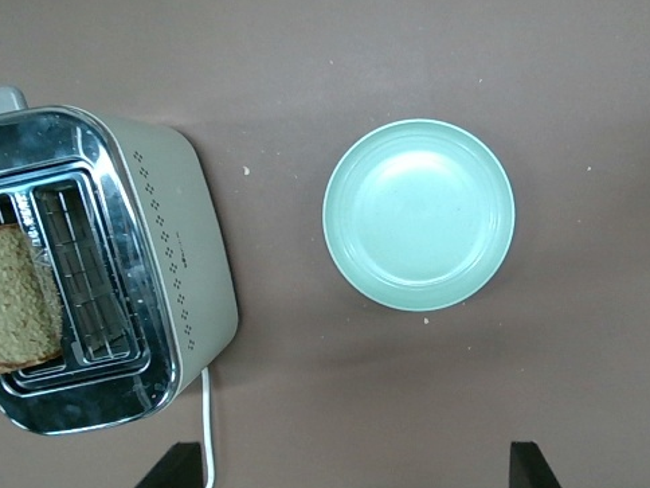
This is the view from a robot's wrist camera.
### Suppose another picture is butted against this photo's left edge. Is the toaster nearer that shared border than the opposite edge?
yes

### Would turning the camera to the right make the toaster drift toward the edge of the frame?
yes

